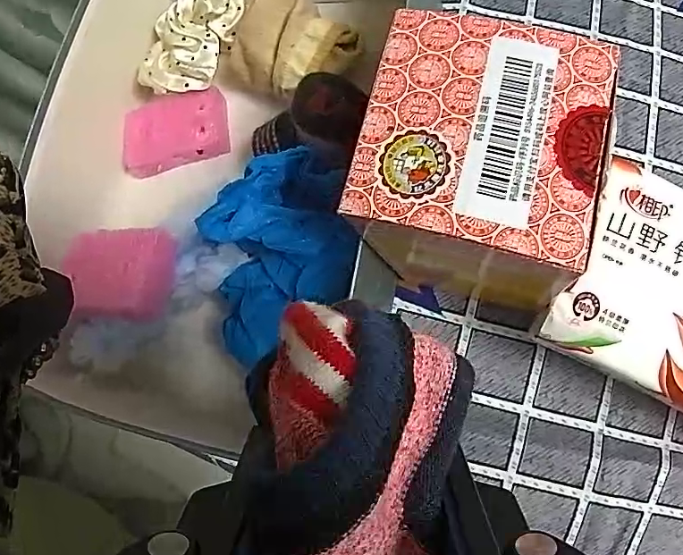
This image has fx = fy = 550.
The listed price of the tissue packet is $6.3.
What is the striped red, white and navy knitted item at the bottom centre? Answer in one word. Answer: Sock
So which is further, the point at (363, 47) or the point at (410, 240)? Tell me briefly. Answer: It would be the point at (363, 47).
At what distance from the camera does the point at (505, 405) appear? A rough figure will do. Tell me briefly. Answer: The point at (505, 405) sits about 0.28 m away.
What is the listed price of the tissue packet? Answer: The listed price of the tissue packet is $6.3.
How far is the red patterned carton at (483, 137) from where the picture was taken? A rough figure will do. Tell me briefly. Answer: The depth is 0.15 m.
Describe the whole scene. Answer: A shallow pale container holds pink pieces, crumpled blue material and several soft fabric items. To its right, a red patterned carton and a white packet with Chinese writing rest on a grey and white checked fabric. A knitted item is close to the camera at the bottom, near the dark gripper.
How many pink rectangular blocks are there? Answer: There are two pink blocks.
